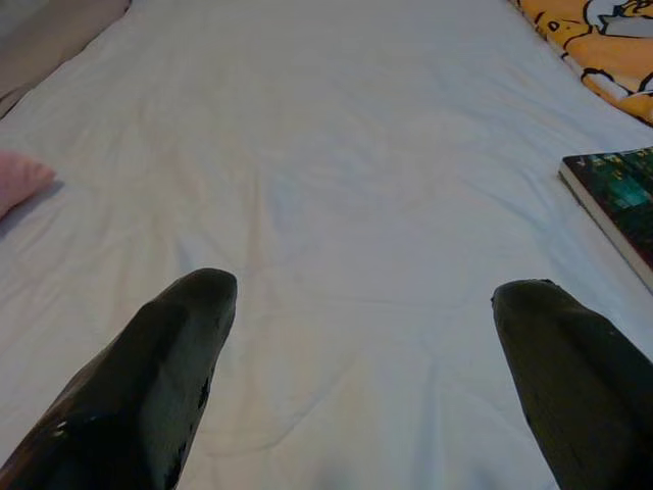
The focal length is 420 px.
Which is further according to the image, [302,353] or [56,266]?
[56,266]

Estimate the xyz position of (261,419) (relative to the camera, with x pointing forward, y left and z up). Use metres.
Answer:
(0.247, 0.040, -0.101)

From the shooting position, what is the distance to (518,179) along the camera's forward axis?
35.3 cm

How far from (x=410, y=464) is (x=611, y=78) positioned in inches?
17.12

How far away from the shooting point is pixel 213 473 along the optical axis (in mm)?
229

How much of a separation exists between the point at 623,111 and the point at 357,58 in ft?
1.066

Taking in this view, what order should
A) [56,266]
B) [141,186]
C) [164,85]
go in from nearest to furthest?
[56,266], [141,186], [164,85]

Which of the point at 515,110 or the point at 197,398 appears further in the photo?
the point at 515,110

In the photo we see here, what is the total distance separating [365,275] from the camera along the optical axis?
0.307 m

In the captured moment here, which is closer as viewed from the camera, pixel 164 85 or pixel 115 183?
pixel 115 183

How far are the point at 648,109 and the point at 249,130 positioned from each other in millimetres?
400

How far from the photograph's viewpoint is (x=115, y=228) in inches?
14.60

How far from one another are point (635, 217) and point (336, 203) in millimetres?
226

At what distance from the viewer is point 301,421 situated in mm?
244

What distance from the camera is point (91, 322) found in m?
0.299

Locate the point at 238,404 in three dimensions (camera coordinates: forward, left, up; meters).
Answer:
(0.253, 0.055, -0.095)

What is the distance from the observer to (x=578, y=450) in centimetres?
6.9

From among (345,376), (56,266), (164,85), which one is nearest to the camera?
(345,376)

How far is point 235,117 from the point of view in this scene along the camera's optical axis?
491mm

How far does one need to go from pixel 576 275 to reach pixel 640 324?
0.047 meters

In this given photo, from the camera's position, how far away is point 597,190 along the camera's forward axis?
1.025 feet

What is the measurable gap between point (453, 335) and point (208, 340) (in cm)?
21.3

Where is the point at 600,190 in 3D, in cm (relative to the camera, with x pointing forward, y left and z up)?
(31.2, -21.0, 4.6)
